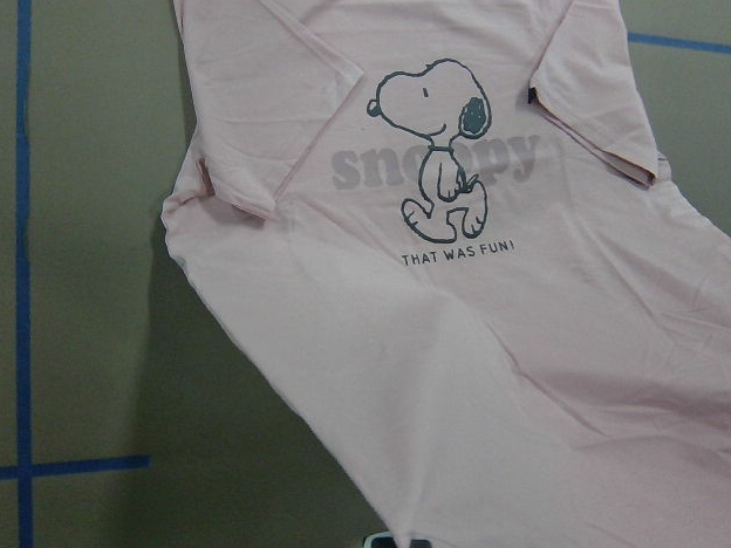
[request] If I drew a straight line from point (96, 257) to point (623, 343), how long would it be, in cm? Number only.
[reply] 45.4
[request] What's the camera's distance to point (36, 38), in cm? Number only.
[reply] 43.5
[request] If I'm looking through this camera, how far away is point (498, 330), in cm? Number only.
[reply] 51.0
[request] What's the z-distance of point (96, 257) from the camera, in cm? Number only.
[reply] 44.1
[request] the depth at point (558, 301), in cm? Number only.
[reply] 53.5
